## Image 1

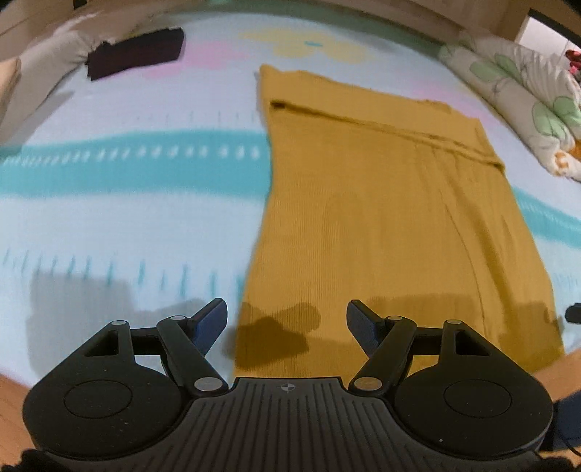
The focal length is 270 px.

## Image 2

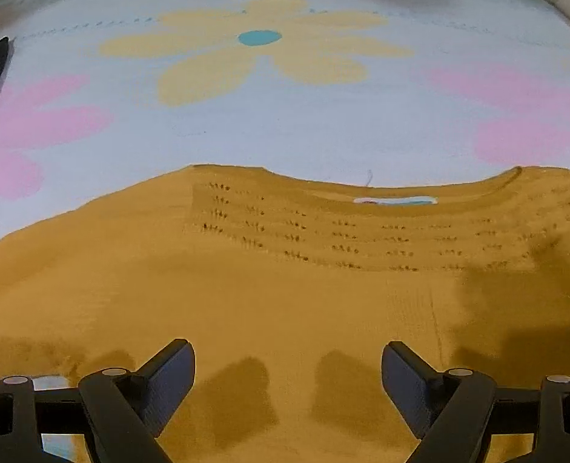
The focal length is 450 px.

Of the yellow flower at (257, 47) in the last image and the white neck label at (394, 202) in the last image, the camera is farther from the yellow flower.
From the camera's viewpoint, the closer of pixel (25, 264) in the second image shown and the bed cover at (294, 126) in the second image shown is pixel (25, 264) in the second image shown.
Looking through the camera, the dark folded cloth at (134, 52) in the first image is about 37 cm away.
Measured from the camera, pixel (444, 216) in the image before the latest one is 26 cm away.
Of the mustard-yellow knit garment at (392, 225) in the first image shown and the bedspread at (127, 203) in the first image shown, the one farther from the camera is the mustard-yellow knit garment.
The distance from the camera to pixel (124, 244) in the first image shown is 18 cm.
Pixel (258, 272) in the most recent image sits 27 cm from the camera.
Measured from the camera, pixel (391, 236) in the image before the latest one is 23 cm away.
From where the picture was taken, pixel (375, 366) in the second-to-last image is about 7 cm away.
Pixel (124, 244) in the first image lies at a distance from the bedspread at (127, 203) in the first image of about 4 cm.
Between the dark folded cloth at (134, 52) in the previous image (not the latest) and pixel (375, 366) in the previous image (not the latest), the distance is 60 cm.
